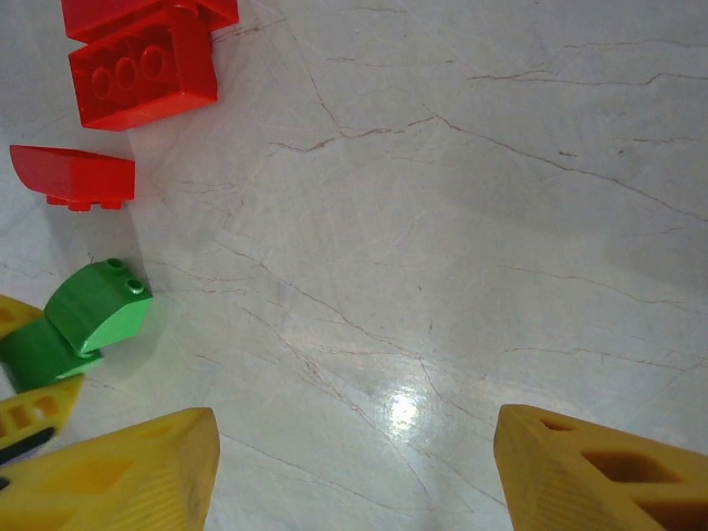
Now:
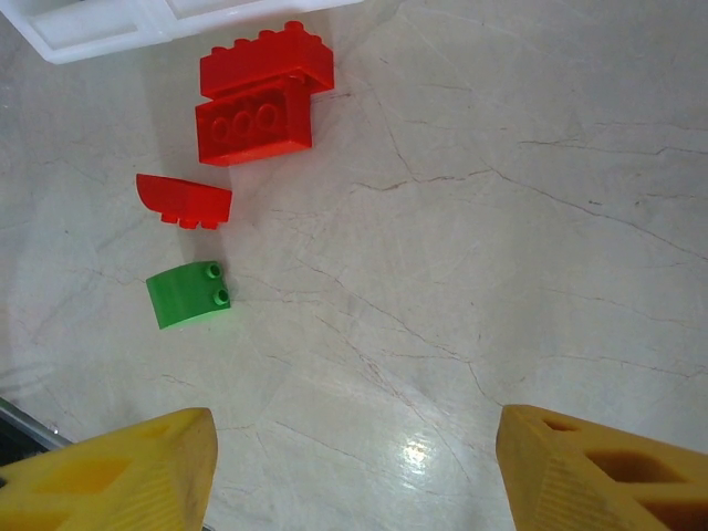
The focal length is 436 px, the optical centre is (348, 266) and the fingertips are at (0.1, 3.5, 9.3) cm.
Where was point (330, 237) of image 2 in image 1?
[249, 212]
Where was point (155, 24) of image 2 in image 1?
out of view
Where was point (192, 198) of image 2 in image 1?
[83, 173]
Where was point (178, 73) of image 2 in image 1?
[55, 14]
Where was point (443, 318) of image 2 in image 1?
[386, 306]
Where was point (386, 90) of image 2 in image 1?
[302, 19]
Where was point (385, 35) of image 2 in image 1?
out of view
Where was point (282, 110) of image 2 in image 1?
[170, 52]
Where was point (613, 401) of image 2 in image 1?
[592, 401]
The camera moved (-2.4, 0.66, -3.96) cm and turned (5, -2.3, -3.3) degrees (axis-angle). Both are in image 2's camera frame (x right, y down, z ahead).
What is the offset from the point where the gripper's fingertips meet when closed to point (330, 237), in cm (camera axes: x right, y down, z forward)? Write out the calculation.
In image 1: (249, 212)
Lens distortion: small
Corrected for the turn = (249, 212) rotated by (-5, 2.3, 3.3) degrees = (270, 246)
Disparity in x = 270 - 330 = -60 px
Pixels from centre = 270 - 348 = -78 px
Depth = (focal length * move right - pixels from centre * move ahead) / disparity = (436 * (-2.4) - (-78) * (-3.96)) / (-60) = (-1046.4 - 308.88) / (-60) = -1355.28 / (-60) = 22.6 cm
Right of the camera = (x - centre x) * depth / focal length = (330 - 348) * 22.6 / 436 = -0.9 cm
Down from the camera = (y - centre y) * depth / focal length = (237 - 266) * 22.6 / 436 = -1.5 cm
Offset = (right, down, depth) - fingertips = (-0.9, -1.5, 22.6) - (0.1, 3.5, 9.3) = (-1.0, -5.0, 13.3) cm
If I closed now, would that point be between the fingertips? no
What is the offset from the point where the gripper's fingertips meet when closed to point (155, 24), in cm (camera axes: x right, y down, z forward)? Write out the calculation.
In image 1: out of view, so can't triangulate
Depth by eye ~ 23.2 cm
Right of the camera ~ -10.4 cm
Down from the camera ~ -13.0 cm
Offset = (right, down, depth) - fingertips = (-10.4, -13.0, 23.2) - (0.1, 3.5, 9.3) = (-10.5, -16.5, 13.9) cm
If I closed now, would that point be between the fingertips? no
